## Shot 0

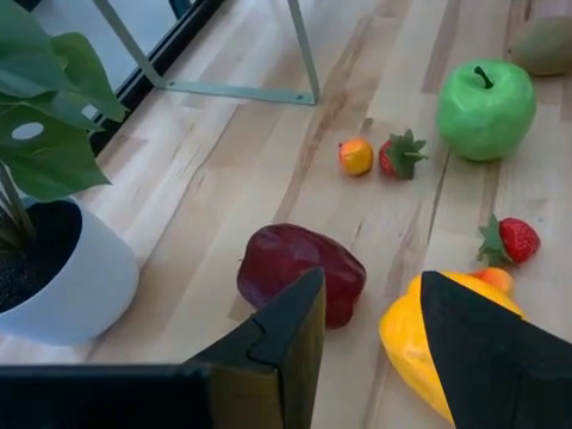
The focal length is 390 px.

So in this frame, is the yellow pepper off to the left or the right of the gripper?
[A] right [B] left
A
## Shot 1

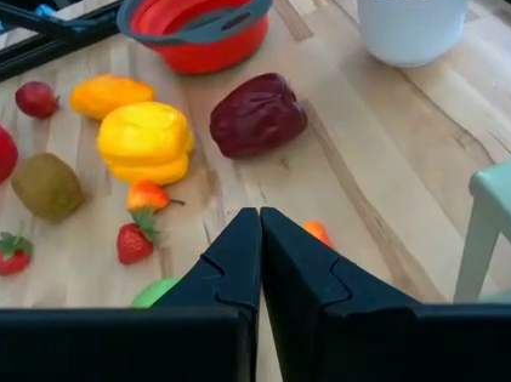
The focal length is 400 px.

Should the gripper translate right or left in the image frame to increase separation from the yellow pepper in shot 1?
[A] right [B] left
A
